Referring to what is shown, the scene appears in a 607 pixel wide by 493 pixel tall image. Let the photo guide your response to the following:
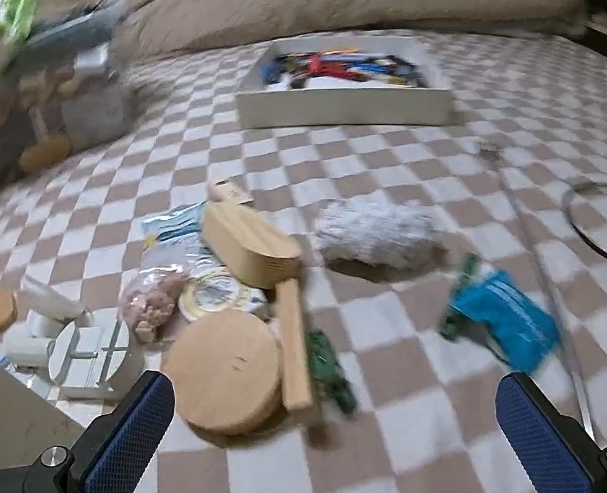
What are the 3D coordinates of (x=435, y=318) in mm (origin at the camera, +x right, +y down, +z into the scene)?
(82, 45, 226)

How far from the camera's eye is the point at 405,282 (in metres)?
0.252

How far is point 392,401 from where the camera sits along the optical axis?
0.186 metres

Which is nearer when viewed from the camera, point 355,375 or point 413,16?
point 355,375

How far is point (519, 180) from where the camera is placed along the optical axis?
1.108 feet

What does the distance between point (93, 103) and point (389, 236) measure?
1.593 ft

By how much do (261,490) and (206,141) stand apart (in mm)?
402

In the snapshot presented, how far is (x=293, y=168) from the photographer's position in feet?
1.260

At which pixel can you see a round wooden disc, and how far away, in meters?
(225, 370), 0.186 meters

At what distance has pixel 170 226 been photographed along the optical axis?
0.310m

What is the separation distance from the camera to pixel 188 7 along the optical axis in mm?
835

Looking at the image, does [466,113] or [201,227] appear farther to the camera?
[466,113]

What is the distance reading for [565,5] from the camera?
762mm

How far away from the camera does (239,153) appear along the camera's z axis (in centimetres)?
42.3

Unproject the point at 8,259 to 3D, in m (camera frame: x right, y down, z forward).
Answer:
(-0.318, 0.009, 0.321)

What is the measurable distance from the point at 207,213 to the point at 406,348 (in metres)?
0.172

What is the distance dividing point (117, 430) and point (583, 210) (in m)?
0.387

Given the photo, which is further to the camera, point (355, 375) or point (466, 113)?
point (466, 113)
